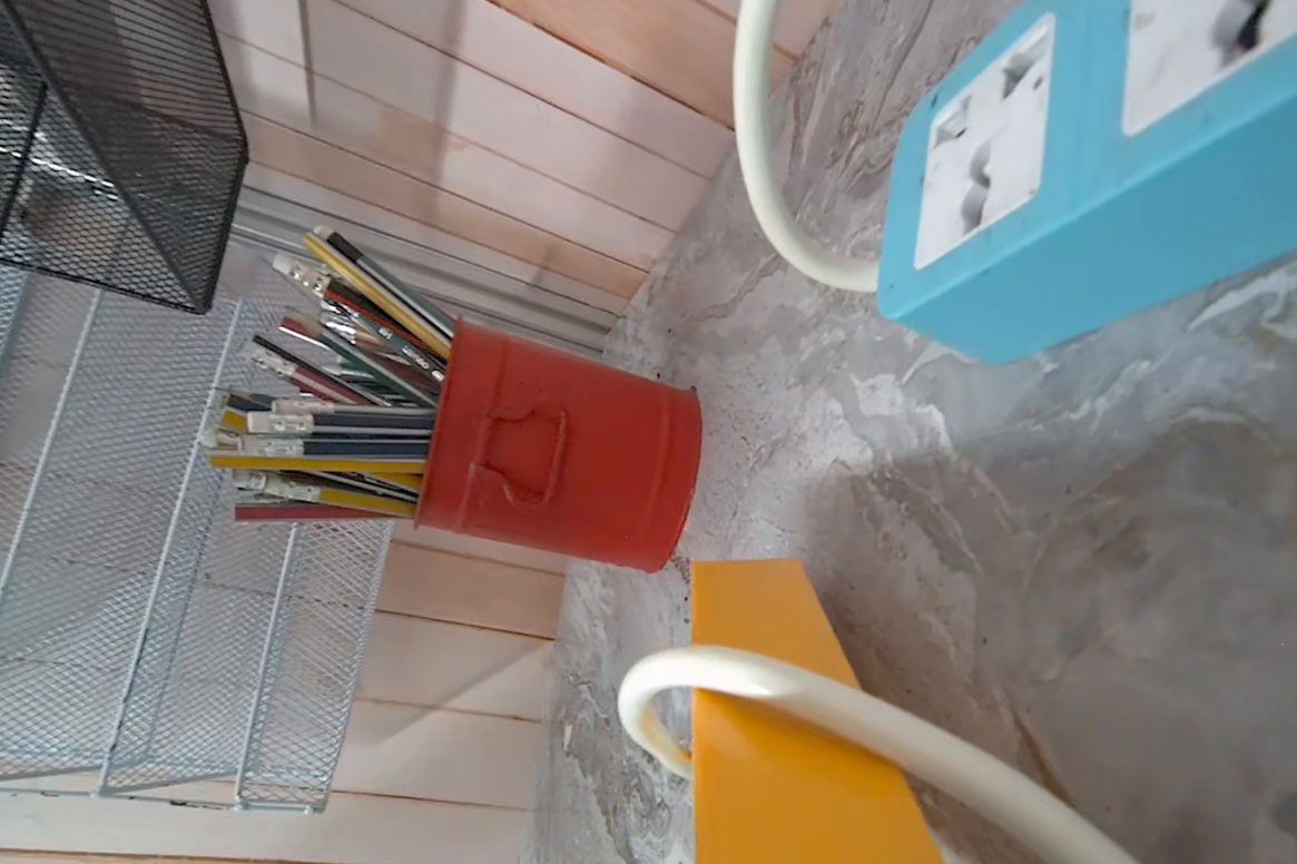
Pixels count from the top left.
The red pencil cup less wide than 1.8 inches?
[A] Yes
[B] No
[B] No
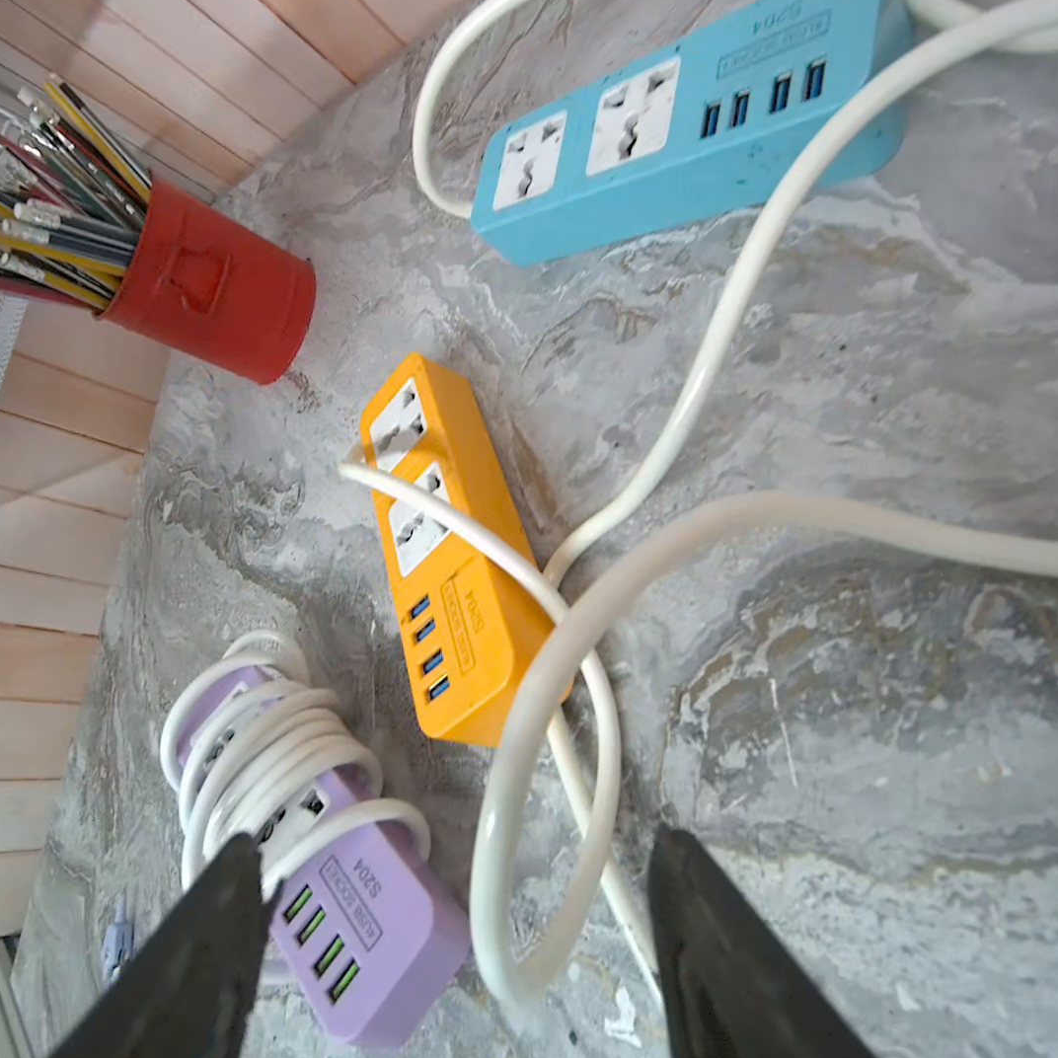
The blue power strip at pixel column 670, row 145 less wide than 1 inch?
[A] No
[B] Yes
[A] No
